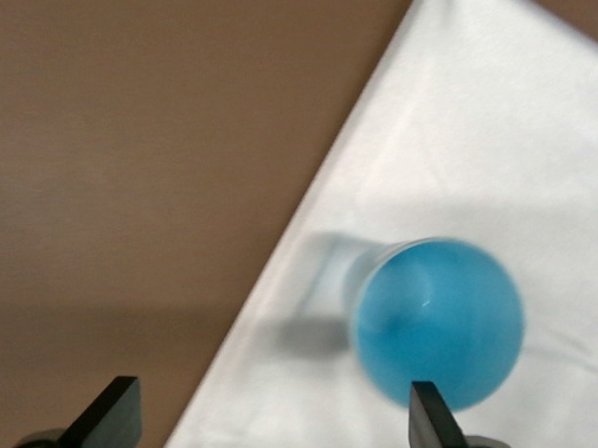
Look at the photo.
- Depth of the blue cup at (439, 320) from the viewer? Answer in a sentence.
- Looking through the camera, the blue cup at (439, 320) is about 10.5in away.
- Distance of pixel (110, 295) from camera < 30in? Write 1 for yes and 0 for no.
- 1
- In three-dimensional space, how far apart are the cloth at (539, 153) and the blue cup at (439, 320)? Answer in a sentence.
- Taking depth into account, the cloth at (539, 153) and the blue cup at (439, 320) are 4.8in apart.
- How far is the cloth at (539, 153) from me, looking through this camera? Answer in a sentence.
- The image puts the cloth at (539, 153) at a depth of 11.2in.
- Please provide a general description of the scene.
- A cup with a blue interior rests on a white cloth, which is spread over part of a plain brown surface. Two dark gripper fingers are visible along the bottom edge of the view. The image is slightly blurred, and a soft shadow falls on the cloth beside the cup.
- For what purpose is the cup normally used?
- Holding drinks
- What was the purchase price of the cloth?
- The price of the cloth cannot be determined from the photo.
